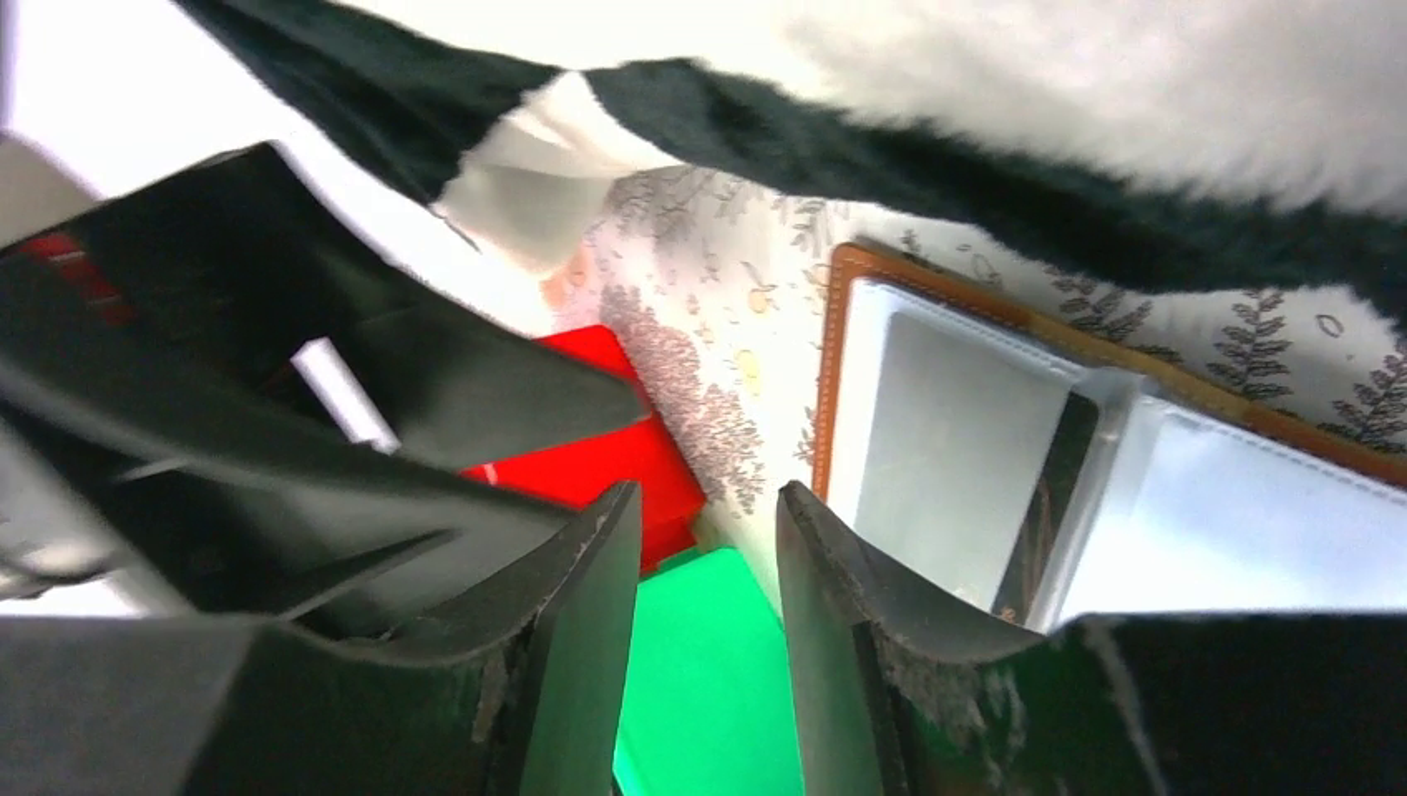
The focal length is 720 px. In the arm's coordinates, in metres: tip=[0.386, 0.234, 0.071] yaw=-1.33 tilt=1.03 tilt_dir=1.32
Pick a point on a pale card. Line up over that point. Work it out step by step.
Pale card: at (953, 438)
Spot straight below the gripper: (905, 419)
Gap right in the picture ≈ 0.015 m
Gap up in the picture ≈ 0.001 m
Picture right, in the arm's axes = (cos(yaw), sin(yaw)) = (cos(-1.33), sin(-1.33)) = (0.238, -0.971)
Picture up, in the arm's axes = (-sin(yaw), cos(yaw)) = (0.971, 0.238)
Move = gap right * picture right + gap up * picture up = 0.015 * (0.238, -0.971) + 0.001 * (0.971, 0.238) = (0.005, -0.014) m
Target = tip + move = (0.386, 0.234) + (0.005, -0.014) = (0.391, 0.220) m
Distance to move = sqrt(0.005^2 + (-0.014)^2) = 0.015 m
Lined up before the move (within 0.02 m)? 0.015 < 0.02, so yes
